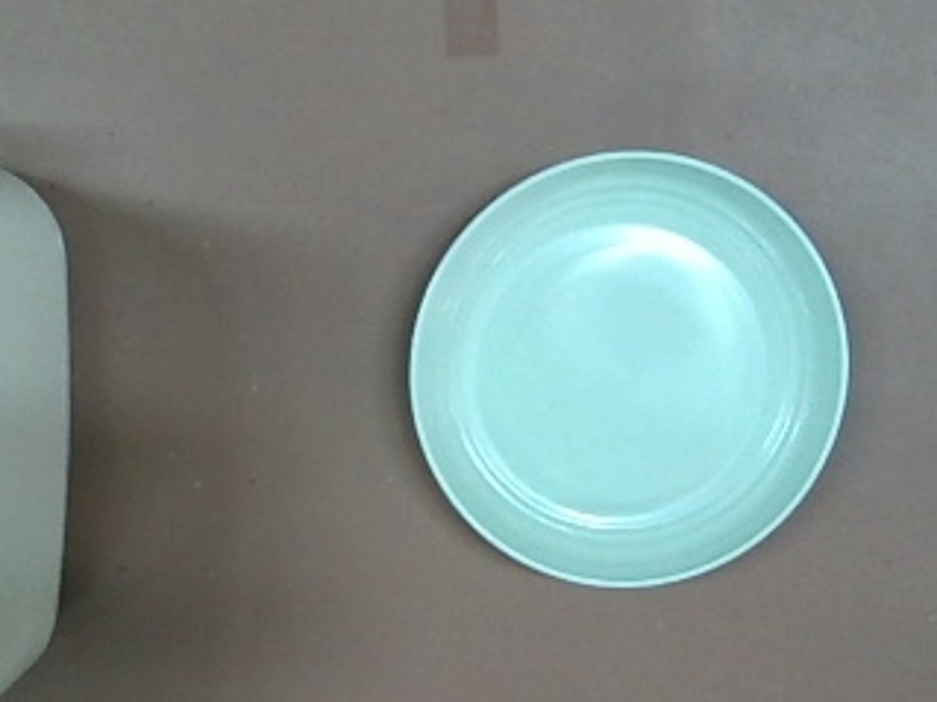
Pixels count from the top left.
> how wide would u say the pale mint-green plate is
20.0 centimetres.
